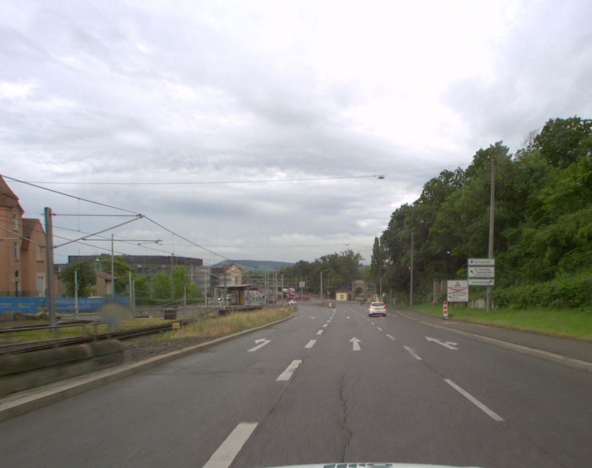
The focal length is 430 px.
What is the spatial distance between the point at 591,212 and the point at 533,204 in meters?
9.26

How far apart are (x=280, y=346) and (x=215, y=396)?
780 cm

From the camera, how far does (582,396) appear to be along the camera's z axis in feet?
19.4

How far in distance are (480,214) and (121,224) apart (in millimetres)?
29836

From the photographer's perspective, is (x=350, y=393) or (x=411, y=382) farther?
(x=411, y=382)

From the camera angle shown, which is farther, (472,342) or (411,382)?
(472,342)

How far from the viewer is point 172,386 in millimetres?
8051

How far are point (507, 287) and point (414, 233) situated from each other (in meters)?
37.3

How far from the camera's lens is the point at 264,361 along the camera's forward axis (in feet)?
37.0

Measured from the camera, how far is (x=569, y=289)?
20586 millimetres

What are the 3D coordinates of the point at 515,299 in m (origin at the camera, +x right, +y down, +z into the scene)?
(16.06, 4.62, 29.22)

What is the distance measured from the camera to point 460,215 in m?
51.7

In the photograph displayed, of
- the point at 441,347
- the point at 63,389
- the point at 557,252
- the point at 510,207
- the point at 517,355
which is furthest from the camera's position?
the point at 510,207

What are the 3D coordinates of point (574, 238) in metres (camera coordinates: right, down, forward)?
(17.37, 0.21, 24.89)

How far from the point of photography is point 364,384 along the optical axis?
7453 millimetres

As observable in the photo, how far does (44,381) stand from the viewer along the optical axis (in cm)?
773

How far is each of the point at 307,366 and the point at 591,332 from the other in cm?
1022

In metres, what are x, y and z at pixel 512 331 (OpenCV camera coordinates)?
(9.43, 4.10, 17.16)

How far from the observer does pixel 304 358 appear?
11.4 m

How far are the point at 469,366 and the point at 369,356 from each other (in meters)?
2.95

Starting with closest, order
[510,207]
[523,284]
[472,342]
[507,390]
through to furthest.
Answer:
[507,390] → [472,342] → [523,284] → [510,207]

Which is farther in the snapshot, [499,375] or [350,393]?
[499,375]

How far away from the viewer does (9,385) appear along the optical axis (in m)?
7.00
